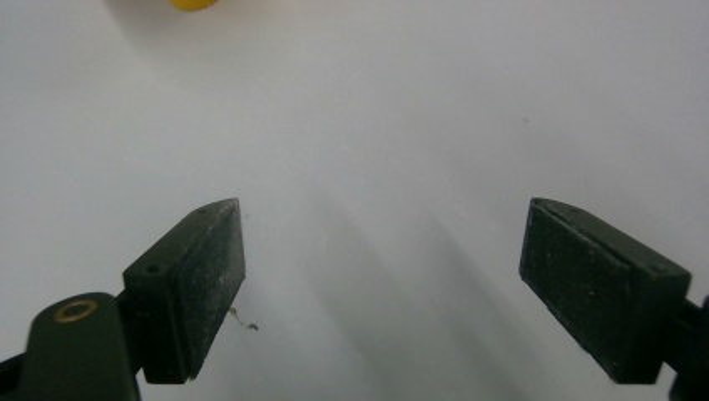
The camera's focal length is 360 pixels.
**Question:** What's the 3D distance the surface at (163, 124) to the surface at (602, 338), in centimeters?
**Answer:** roughly 16.5 cm

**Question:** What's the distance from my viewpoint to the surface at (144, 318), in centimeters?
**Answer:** Its depth is about 6.5 cm.

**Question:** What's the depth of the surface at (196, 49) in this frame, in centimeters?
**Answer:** Maybe 16.7 cm.

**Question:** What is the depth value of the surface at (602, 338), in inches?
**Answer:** Roughly 2.8 in from the viewpoint.

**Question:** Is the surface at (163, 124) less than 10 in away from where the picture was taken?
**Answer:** Yep.

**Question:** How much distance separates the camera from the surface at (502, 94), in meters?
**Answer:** I'd say 0.150 m.

